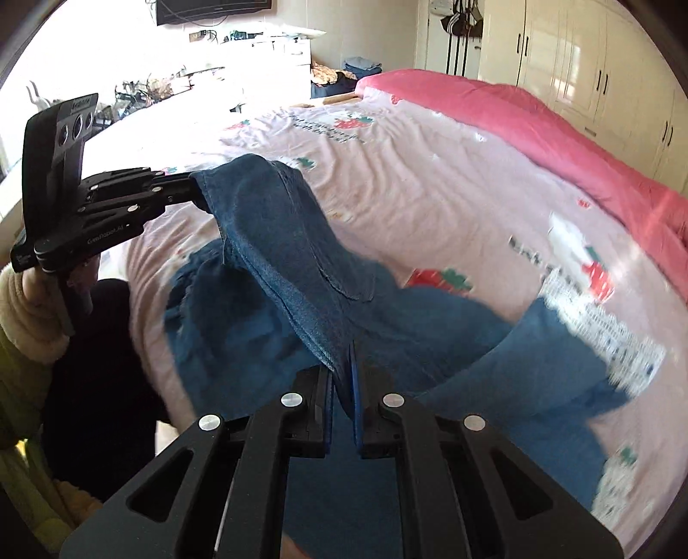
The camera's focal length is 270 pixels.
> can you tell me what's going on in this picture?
a blue garment with white lacy trim is being held up by a black gripper on the left over a bed with a pale pink strawberry-print sheet, while another gripper's jaws reach in from the bottom.
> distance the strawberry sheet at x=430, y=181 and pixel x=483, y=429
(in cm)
37.8 centimetres
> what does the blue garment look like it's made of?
it looks like denim or a similar woven fabric.
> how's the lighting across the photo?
it's bright overall, with the upper left washed out and the dark gripper showing up clearly against it.
